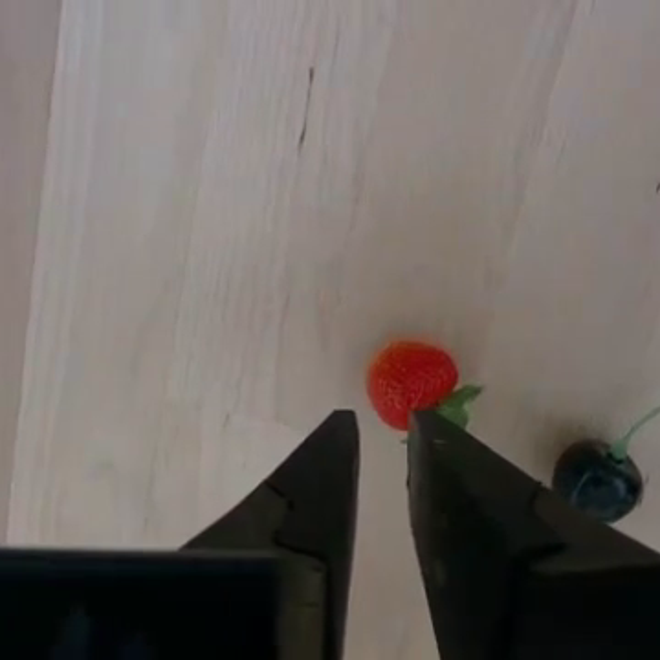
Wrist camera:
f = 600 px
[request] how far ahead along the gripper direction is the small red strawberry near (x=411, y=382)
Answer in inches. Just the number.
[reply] 2.3
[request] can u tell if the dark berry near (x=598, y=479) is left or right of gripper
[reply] right
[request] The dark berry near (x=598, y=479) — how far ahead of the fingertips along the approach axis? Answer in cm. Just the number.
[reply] 4.5
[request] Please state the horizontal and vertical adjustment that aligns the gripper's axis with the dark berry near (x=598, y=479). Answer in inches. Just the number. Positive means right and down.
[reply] [2.6, 1.5]
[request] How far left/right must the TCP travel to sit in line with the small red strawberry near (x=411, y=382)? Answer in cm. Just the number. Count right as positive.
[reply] 1.4
